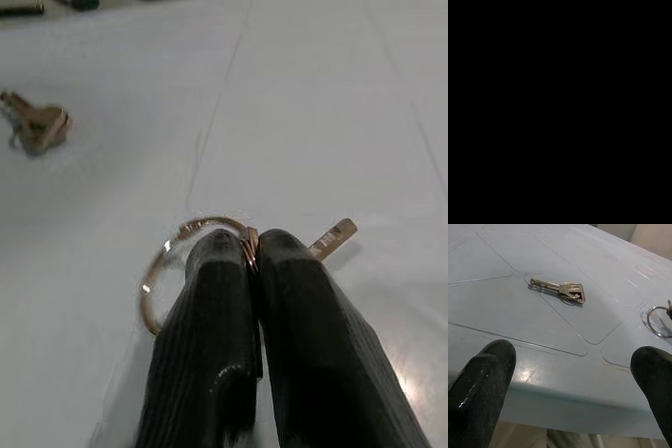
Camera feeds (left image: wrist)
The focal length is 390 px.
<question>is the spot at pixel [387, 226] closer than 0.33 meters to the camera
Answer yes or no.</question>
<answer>yes</answer>
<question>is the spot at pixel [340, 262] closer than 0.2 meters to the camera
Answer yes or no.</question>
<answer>yes</answer>
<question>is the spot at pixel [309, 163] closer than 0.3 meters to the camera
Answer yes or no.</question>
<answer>yes</answer>
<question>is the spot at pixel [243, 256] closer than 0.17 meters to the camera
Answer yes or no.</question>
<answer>yes</answer>
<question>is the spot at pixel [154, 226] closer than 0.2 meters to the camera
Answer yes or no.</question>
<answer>yes</answer>
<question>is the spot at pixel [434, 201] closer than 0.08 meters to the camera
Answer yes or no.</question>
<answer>no</answer>
